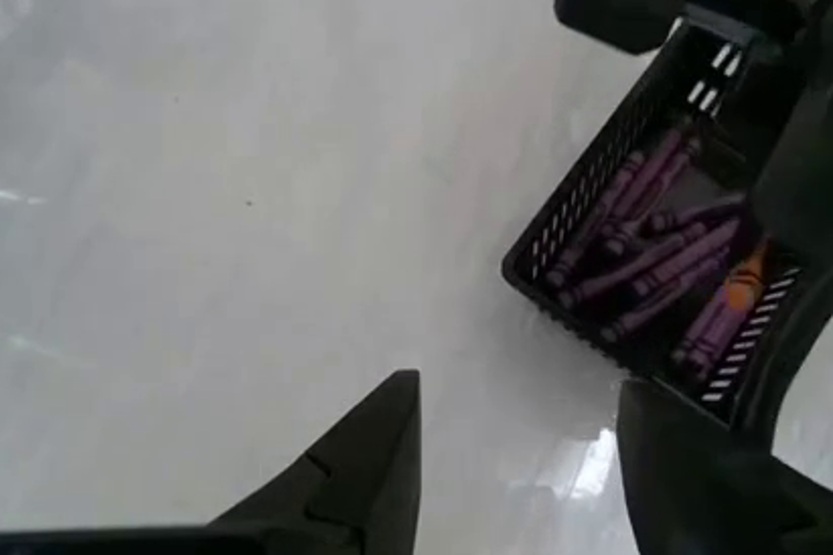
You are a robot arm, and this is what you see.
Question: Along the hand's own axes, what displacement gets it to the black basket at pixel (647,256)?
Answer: right 77 mm, down 34 mm, forward 196 mm

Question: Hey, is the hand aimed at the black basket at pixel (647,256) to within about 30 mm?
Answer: no

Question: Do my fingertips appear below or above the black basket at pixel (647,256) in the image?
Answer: below

